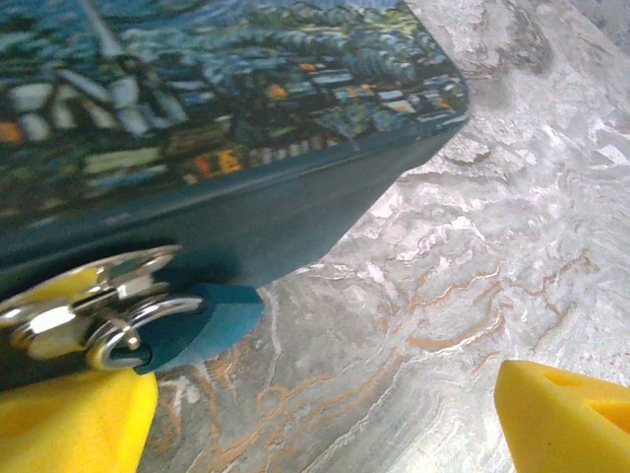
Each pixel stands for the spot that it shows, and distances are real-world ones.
Prompt: How much is the distance from the spot at (534, 99) to the spot at (135, 319)? Tell me briefly.
Response: Roughly 30.7 cm in a straight line.

Prompt: How much is the distance from the spot at (527, 169) to the spot at (92, 403)? Tell me briefly.
Response: Roughly 23.9 cm in a straight line.

Prompt: How much is the distance from the spot at (316, 69) to the spot at (175, 320)? Tell me briefly.
Response: Roughly 5.4 cm in a straight line.

